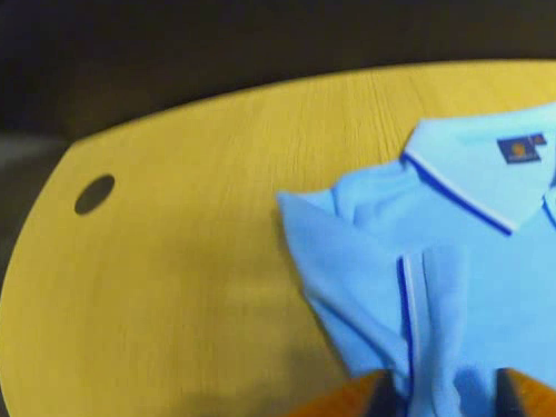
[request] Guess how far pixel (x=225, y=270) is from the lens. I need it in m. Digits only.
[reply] 0.213
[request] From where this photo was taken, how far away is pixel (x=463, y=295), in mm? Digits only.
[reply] 142
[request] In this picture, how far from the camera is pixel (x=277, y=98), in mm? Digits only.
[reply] 340
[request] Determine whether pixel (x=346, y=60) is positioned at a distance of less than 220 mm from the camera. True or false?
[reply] False.
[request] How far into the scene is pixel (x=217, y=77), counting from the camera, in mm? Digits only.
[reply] 338
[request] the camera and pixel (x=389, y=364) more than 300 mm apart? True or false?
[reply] False.
